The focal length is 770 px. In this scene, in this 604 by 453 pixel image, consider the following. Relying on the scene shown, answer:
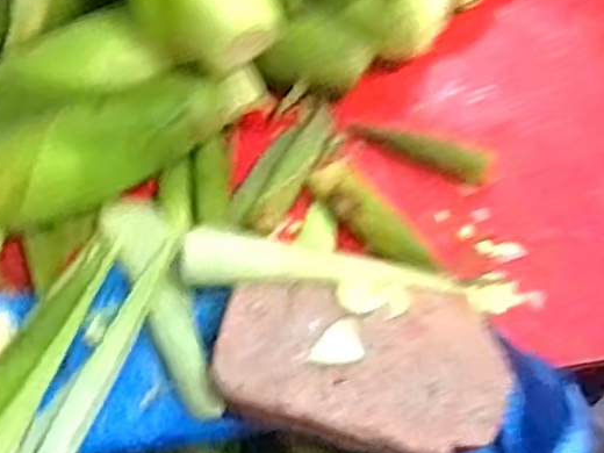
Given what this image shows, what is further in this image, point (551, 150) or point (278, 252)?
point (551, 150)

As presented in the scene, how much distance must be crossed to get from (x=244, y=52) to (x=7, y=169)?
184 millimetres

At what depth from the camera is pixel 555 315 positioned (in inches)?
21.65

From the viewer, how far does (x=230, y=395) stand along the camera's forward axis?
0.477 metres

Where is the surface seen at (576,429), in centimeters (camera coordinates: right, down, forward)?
(16.6, 12.3, 48.6)

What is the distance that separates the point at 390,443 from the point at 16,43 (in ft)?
1.268

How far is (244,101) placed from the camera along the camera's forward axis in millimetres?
578

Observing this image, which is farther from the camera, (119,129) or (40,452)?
(119,129)

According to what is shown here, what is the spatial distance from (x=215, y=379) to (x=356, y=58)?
0.275 metres

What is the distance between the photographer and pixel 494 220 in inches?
23.01

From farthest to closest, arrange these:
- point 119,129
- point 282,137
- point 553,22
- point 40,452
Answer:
1. point 553,22
2. point 282,137
3. point 119,129
4. point 40,452

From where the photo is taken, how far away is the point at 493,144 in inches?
24.39

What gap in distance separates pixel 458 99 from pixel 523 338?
0.679ft

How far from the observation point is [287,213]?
567 mm

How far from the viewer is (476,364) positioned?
48.7cm

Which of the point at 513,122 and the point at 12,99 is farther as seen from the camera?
the point at 513,122

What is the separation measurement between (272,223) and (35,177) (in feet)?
0.558

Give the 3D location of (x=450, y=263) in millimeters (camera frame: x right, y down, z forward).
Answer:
(107, 26, 574)

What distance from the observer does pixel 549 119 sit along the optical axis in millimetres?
636

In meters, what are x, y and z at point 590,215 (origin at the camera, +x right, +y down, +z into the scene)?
(0.214, -0.009, 0.590)

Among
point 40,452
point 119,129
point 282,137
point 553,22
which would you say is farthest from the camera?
point 553,22

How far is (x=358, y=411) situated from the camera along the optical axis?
0.470 m

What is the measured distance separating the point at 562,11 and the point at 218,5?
0.331m
